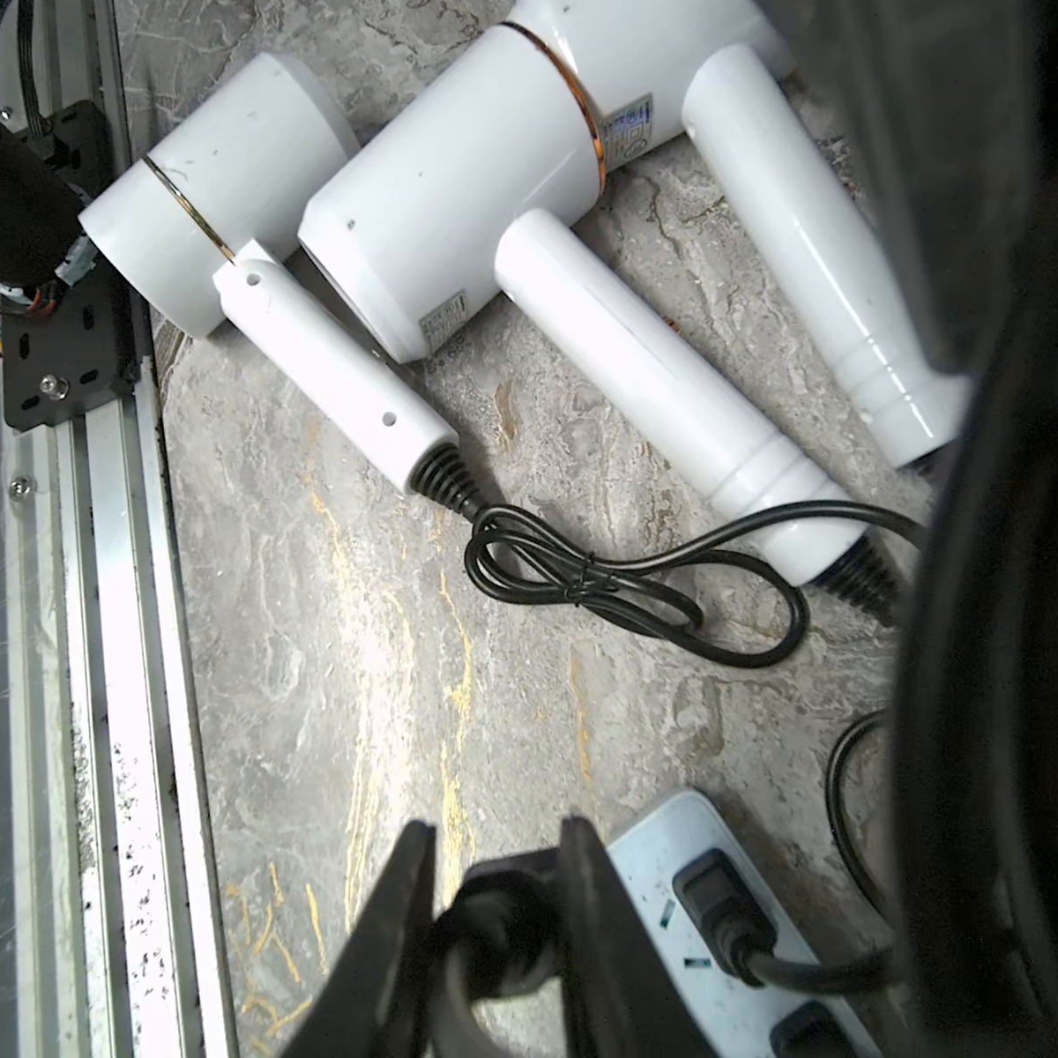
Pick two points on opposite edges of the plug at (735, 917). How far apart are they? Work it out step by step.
Actual span ≈ 1.9 cm
Edges: (703, 939), (758, 903)
Apparent span = √((758 − 703)² + (939 − 903)²) = 66 px
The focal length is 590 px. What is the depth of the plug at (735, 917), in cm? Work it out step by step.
Distance from the camera = focal length × actual span / apparent span = 590 × 1.9 / 66 = 17.0 cm
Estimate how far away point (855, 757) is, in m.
0.202
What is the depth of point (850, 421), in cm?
23.3
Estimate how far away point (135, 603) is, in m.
0.272
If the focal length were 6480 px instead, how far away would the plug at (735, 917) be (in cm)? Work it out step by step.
Distance from the camera = focal length × actual span / apparent span = 6480 × 1.9 / 66 = 186.5 cm
